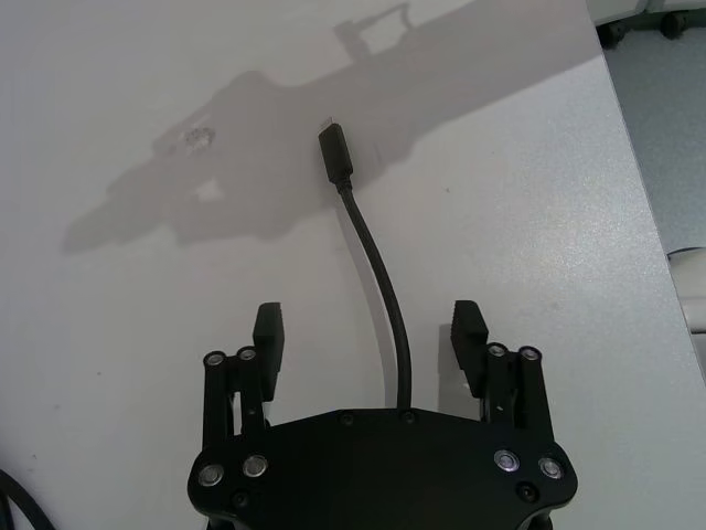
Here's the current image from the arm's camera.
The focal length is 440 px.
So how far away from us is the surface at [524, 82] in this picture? 0.212 m
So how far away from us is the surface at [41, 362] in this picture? 0.216 m
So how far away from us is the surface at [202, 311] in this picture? 0.208 m
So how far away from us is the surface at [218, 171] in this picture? 0.235 m
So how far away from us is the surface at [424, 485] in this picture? 0.100 m
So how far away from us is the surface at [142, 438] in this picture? 0.193 m
